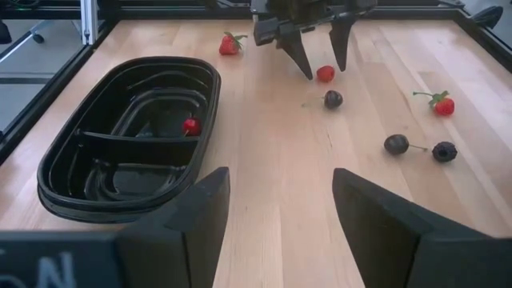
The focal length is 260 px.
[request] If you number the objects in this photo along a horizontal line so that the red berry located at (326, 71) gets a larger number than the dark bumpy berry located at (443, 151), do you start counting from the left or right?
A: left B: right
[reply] B: right
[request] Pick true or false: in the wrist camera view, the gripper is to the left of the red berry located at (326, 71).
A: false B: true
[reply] B: true
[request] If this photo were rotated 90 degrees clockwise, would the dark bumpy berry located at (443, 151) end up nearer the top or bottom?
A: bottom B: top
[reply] A: bottom
